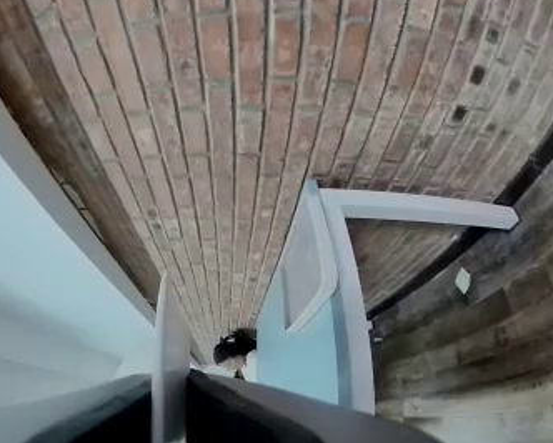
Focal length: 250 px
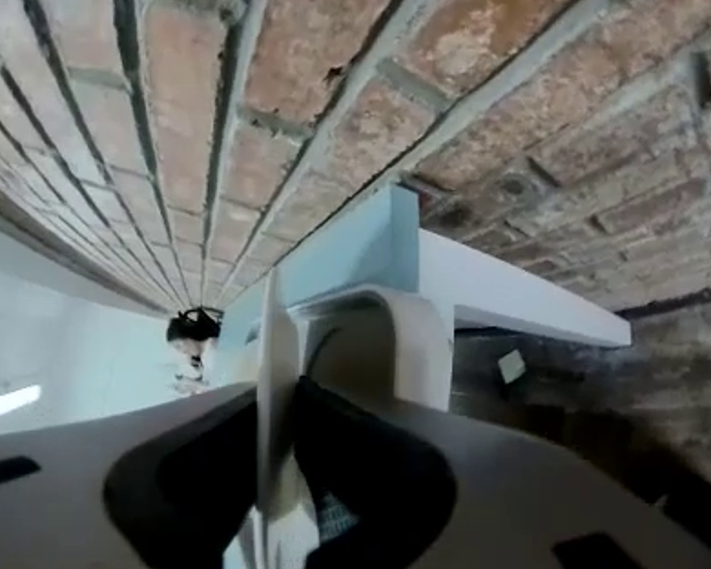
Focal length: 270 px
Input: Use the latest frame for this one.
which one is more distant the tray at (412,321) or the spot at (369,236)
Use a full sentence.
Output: Between the tray at (412,321) and the spot at (369,236), the object deeper in the scene is the spot at (369,236).
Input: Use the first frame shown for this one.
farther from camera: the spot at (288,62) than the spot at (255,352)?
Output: no
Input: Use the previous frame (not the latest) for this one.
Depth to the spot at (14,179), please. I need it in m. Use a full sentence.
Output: From the lens, the spot at (14,179) is about 0.36 metres away.
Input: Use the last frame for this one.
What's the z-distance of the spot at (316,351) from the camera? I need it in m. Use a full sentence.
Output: The spot at (316,351) lies at roughly 0.19 metres from the camera.
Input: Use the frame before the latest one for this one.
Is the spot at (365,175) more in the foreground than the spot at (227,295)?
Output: yes
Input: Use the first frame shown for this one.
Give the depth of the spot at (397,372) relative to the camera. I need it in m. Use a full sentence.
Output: The spot at (397,372) has a depth from the camera of 1.29 metres.
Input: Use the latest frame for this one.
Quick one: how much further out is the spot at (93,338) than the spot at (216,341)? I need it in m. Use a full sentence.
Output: From the viewpoint, the spot at (93,338) is farther than the spot at (216,341) by approximately 1.04 metres.
